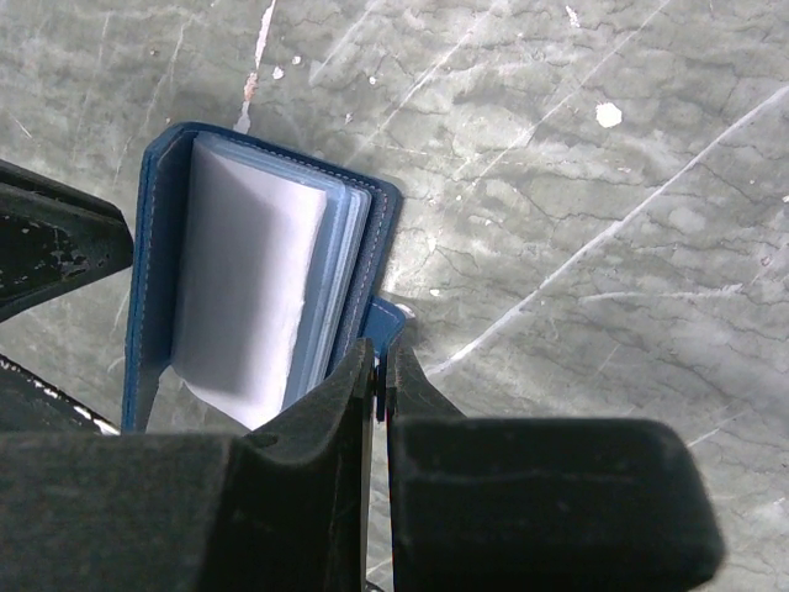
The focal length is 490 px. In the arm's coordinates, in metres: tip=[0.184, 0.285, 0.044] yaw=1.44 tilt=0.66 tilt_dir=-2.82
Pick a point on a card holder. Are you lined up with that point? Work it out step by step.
Card holder: pixel (367, 315)
Going straight down, the gripper lands at: (424, 312)
Gap right in the picture ≈ -0.021 m
Gap up in the picture ≈ -0.003 m
Picture right, in the arm's axes = (cos(yaw), sin(yaw)) = (cos(1.44), sin(1.44)) = (0.130, 0.991)
Picture up, in the arm's axes = (-sin(yaw), cos(yaw)) = (-0.991, 0.130)
Move = gap right × picture right + gap up × picture up = -0.021 × (0.130, 0.991) + (-0.003) × (-0.991, 0.130) = (0.000, -0.021) m
Target = tip + move = (0.184, 0.285) + (0.000, -0.021) = (0.184, 0.264) m
Distance to move = √(0.000² + (-0.021)²) = 0.021 m
Lined up (within 0.02 m)? 0.021 ≥ 0.02, so no
